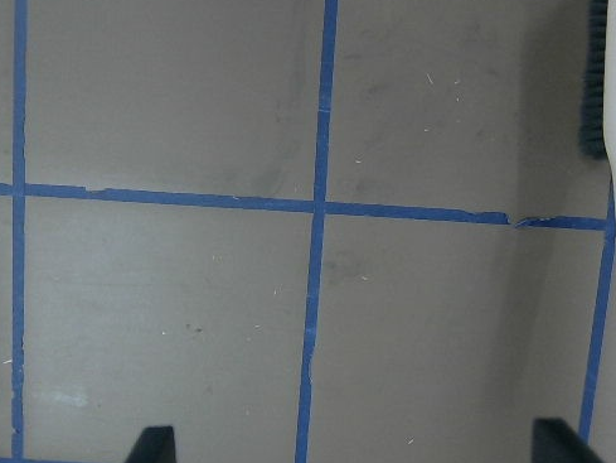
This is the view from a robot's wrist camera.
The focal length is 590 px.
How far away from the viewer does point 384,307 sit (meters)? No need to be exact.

Point 384,307 is at a depth of 0.48 m.

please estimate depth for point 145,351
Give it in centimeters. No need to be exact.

Point 145,351 has a depth from the camera of 49 cm.

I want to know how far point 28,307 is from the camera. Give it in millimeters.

Measured from the camera, point 28,307 is 484 mm away.

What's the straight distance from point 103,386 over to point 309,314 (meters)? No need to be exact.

Measured in 3D, the distance from point 103,386 to point 309,314 is 0.18 m.

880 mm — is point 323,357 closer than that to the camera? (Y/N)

Y

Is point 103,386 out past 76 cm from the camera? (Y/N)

N

